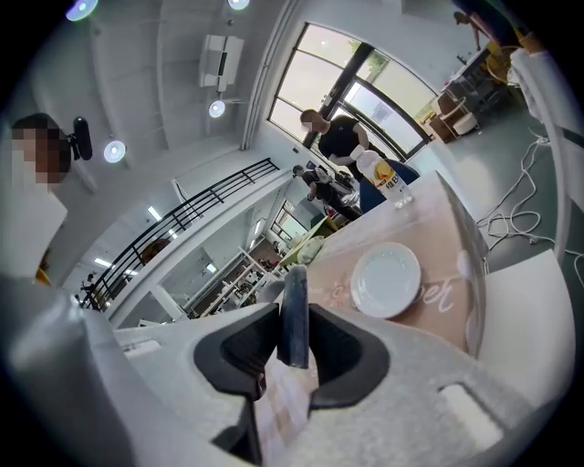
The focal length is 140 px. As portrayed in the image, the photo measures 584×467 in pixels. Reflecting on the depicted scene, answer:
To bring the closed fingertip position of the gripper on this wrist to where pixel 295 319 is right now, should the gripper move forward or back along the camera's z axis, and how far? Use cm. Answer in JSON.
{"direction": "back", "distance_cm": 2.6}

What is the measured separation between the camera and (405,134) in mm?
2277

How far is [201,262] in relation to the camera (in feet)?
12.646

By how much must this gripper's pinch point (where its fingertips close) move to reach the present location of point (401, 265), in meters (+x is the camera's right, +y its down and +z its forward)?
(0.178, -0.003, 0.077)

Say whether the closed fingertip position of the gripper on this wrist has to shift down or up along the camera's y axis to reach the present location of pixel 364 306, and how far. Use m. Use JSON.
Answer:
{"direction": "down", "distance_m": 0.057}

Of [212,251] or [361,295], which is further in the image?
[212,251]

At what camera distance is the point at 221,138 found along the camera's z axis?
13.818 feet

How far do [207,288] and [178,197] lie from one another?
2682 mm

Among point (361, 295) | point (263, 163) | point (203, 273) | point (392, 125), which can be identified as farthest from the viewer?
point (263, 163)

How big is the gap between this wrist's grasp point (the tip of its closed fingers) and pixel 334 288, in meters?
0.249

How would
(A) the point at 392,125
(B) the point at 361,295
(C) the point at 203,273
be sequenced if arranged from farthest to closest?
(C) the point at 203,273 → (A) the point at 392,125 → (B) the point at 361,295

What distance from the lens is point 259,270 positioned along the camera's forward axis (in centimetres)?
322.4

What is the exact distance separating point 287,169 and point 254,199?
1813 millimetres

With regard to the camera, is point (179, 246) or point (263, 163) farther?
point (263, 163)

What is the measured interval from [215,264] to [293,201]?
3565 millimetres

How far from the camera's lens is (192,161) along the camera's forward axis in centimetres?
365.0

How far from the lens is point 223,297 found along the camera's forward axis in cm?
271.0

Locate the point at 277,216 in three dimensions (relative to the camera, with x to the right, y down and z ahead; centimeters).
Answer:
(-60.0, -69.1, 534.6)

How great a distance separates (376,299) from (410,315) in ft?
0.192

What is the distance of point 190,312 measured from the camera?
95.18 inches

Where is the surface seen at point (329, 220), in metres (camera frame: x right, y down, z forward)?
(0.515, -0.196, 1.894)

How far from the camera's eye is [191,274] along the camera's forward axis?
3617 mm

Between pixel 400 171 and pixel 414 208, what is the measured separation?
0.571 meters

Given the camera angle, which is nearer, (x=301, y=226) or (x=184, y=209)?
(x=184, y=209)

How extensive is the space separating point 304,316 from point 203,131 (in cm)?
574.1

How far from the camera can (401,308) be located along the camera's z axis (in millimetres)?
126

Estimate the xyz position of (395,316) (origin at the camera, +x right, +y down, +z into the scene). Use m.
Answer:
(0.131, 0.106, 0.137)
